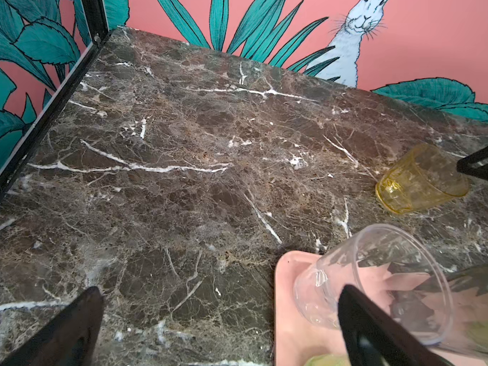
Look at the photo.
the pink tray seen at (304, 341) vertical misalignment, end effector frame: down: 21.5 cm
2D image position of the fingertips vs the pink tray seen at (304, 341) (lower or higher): higher
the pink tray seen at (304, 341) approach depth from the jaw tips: 10.0 cm
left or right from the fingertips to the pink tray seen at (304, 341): right
